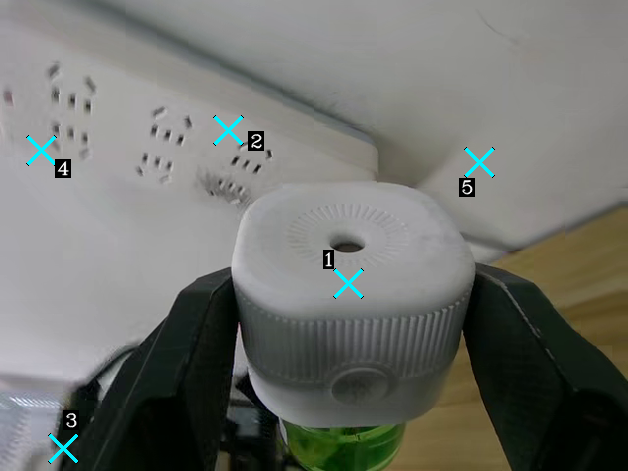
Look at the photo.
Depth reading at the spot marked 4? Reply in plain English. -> Looks like 18.3 cm.
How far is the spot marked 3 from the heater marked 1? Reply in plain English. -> That's roughly 13.6 cm.
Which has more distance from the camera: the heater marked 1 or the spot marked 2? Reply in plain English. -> I think the spot marked 2.
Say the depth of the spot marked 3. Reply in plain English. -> The depth is 13.9 cm.
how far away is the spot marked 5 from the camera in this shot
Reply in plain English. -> The camera is 23.3 cm from the spot marked 5.
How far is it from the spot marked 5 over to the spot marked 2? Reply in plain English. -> Estimated: 15.3 cm.
